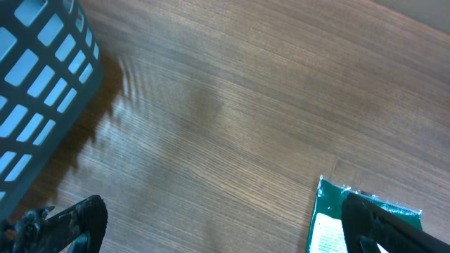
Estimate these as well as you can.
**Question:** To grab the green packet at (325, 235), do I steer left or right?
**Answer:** right

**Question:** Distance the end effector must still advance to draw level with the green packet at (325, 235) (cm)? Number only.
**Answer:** 10.7

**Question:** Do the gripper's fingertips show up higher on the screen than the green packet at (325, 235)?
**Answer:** yes

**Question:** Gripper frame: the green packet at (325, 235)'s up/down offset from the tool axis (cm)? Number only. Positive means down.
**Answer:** 15.2

